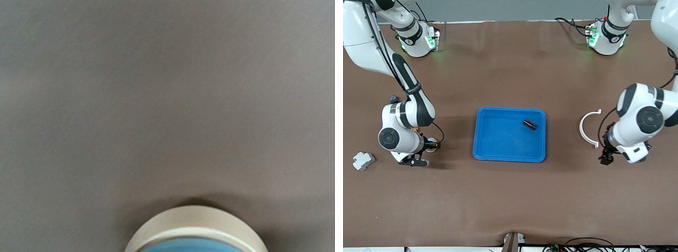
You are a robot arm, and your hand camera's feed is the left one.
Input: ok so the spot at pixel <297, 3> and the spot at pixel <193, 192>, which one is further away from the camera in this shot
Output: spot at pixel <193, 192>
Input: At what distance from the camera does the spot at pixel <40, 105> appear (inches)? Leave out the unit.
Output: 5.8
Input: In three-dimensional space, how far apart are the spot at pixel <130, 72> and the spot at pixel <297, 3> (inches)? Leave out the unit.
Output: 2.3
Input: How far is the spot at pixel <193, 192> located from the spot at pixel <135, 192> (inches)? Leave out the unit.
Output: 0.8
